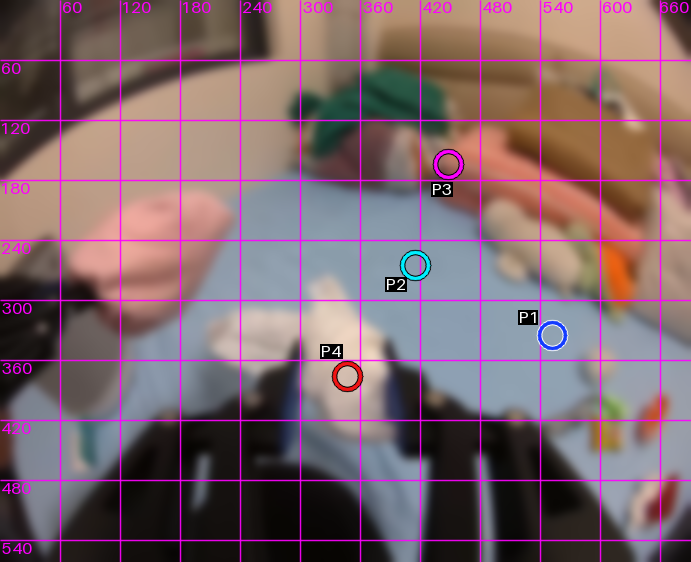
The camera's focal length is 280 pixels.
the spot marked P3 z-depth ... 0.648 m
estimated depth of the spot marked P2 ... 0.570 m
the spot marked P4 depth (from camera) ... 0.099 m
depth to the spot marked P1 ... 0.403 m
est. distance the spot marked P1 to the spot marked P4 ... 0.500 m
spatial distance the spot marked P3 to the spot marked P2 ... 0.313 m
